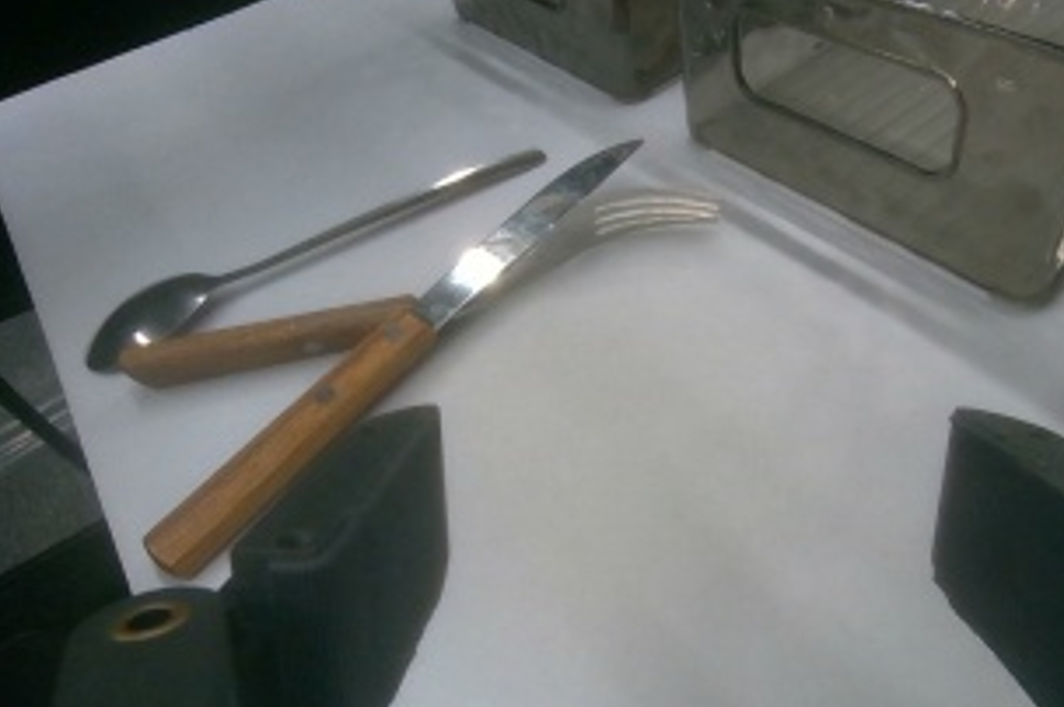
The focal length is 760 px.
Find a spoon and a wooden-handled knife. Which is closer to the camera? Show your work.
Spoon: at (155, 313), depth: about 27.0 cm
Wooden-handled knife: at (253, 477), depth: about 20.8 cm
Depths: 20.8 < 27.0
Closer: wooden-handled knife
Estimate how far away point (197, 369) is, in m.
0.248
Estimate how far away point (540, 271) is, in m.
0.262
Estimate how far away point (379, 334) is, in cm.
23.0
